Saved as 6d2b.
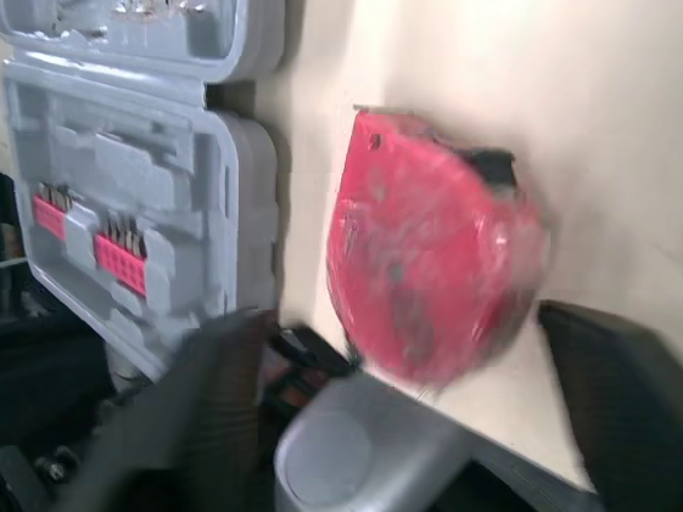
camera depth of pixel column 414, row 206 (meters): 0.105
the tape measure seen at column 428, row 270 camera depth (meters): 0.103
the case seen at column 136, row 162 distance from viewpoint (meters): 0.194
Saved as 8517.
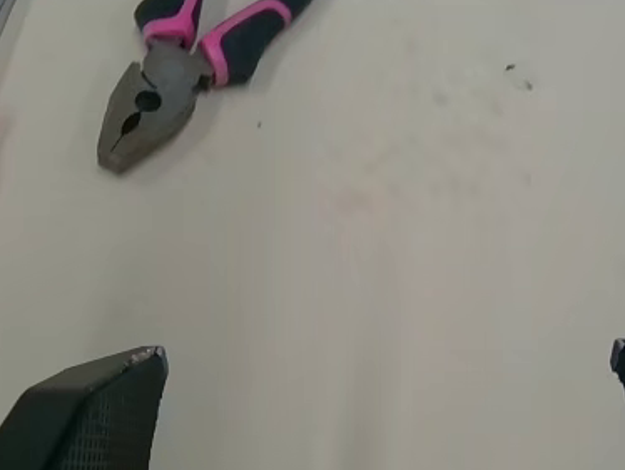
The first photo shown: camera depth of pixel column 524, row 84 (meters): 0.107
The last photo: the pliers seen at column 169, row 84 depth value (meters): 0.250
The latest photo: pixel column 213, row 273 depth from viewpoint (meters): 0.236
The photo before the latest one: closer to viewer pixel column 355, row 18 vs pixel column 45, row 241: pixel column 355, row 18
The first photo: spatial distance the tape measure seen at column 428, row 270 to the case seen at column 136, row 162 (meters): 0.143
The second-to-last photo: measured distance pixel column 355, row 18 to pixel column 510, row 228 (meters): 0.079
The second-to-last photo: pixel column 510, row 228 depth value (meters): 0.092
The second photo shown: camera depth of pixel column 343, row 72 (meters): 0.288
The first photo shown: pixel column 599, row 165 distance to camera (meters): 0.100
